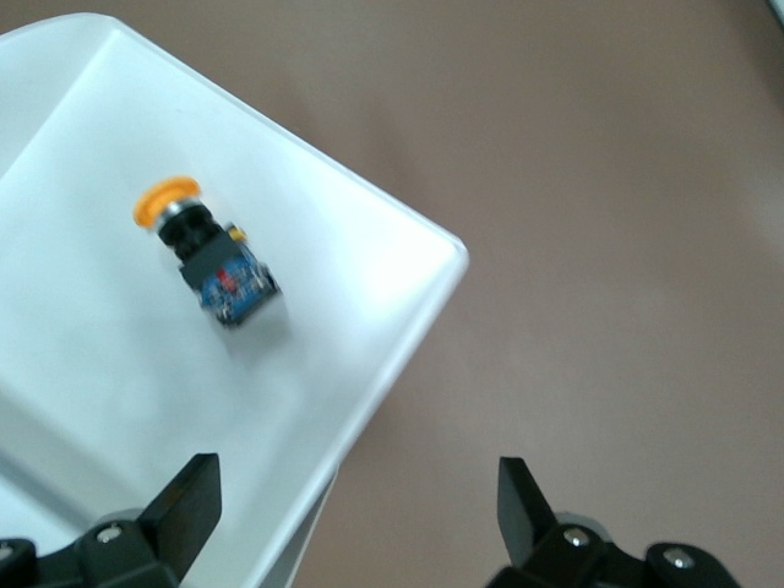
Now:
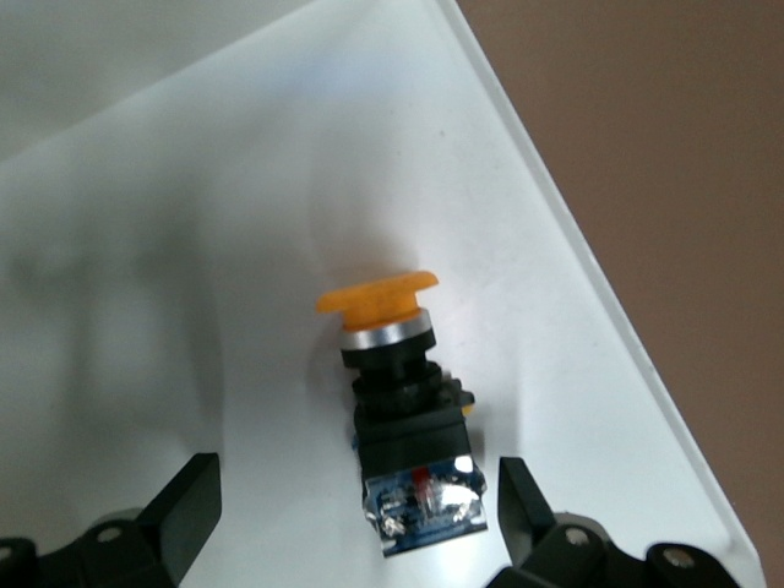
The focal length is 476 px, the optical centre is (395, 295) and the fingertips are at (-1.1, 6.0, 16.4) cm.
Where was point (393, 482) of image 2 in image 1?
[210, 285]
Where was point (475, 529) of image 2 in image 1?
[273, 292]
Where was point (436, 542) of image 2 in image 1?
[248, 306]
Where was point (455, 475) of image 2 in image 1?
[239, 266]
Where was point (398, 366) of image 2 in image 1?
[186, 226]
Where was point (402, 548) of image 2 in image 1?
[233, 320]
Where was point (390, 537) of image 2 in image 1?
[224, 318]
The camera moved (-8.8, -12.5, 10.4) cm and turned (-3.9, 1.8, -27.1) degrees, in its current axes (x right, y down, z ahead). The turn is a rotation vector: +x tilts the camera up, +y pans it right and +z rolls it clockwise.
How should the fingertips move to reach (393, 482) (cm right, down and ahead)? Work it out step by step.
In image 1: (210, 285)
Lens distortion: small
Without the rotation = (210, 285) rotated by (3.9, -1.8, 27.1) degrees = (224, 165)
Parallax in y = 165 - 482 = -317 px
Pixels from centre = 165 - 295 = -130 px
Depth = (focal length × move down - pixels from centre × move ahead) / parallax = (476 × (-12.5) - (-130) × 10.4) / (-317) = (-5950 - (-1352)) / (-317) = -4598 / (-317) = 14.5 cm
Right of the camera = (x - centre x) × depth / focal length = (393 - 395) × 14.5 / 476 = -0.1 cm
Down from the camera = (y - centre y) × depth / focal length = (482 - 295) × 14.5 / 476 = 5.7 cm
From the fingertips = (right, down, depth) - fingertips = (-0.1, 5.7, 14.5) - (-1.1, 6.0, 16.4) = (1.0, -0.3, -1.9) cm
Is that point where the fingertips would close? yes
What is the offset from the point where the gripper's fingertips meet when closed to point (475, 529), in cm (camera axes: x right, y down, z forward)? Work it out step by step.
In image 1: (273, 292)
Lens distortion: small
Without the rotation = (273, 292) rotated by (3.9, -1.8, 27.1) degrees = (279, 201)
Parallax in y = 201 - 529 = -328 px
Pixels from centre = 201 - 295 = -94 px
Depth = (focal length × move down - pixels from centre × move ahead) / parallax = (476 × (-12.5) - (-94) × 10.4) / (-328) = (-5950 - (-977.6)) / (-328) = -4972.4 / (-328) = 15.2 cm
Right of the camera = (x - centre x) × depth / focal length = (475 - 395) × 15.2 / 476 = 2.6 cm
Down from the camera = (y - centre y) × depth / focal length = (529 - 295) × 15.2 / 476 = 7.5 cm
From the fingertips = (right, down, depth) - fingertips = (2.6, 7.5, 15.2) - (-1.1, 6.0, 16.4) = (3.7, 1.5, -1.2) cm
Is that point where the fingertips would close? maybe
